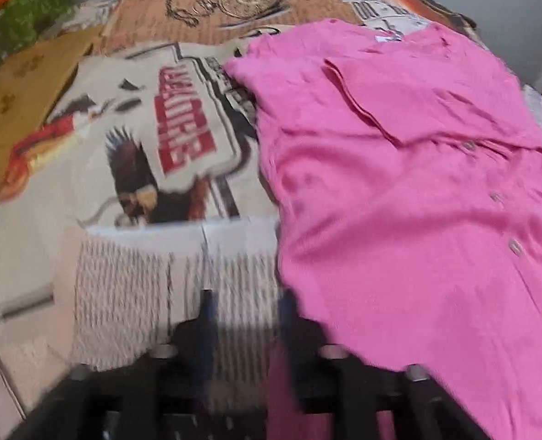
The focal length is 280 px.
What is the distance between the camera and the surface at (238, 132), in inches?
about 7.1 inches
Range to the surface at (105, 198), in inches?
about 6.7 inches
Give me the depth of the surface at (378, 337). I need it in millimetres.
about 113 millimetres
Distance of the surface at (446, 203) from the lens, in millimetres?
about 148 millimetres
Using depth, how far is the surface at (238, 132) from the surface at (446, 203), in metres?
about 0.141 metres
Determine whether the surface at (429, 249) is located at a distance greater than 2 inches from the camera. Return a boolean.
true
